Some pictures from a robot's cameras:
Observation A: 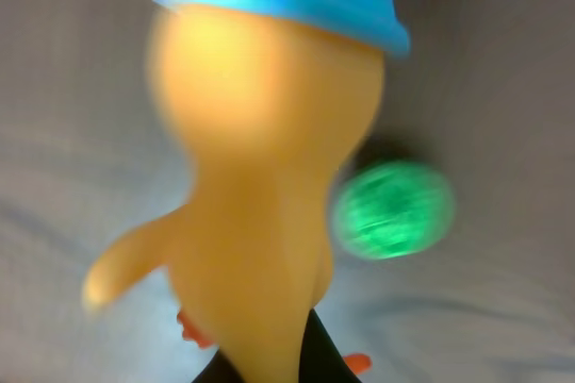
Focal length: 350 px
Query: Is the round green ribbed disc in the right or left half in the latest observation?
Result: Right
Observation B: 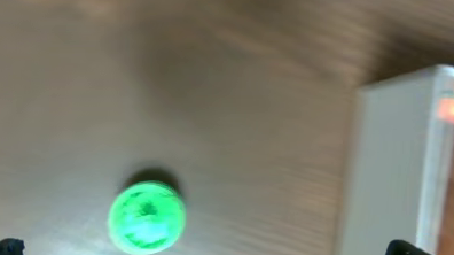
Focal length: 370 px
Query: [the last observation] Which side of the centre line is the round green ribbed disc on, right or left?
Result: Left
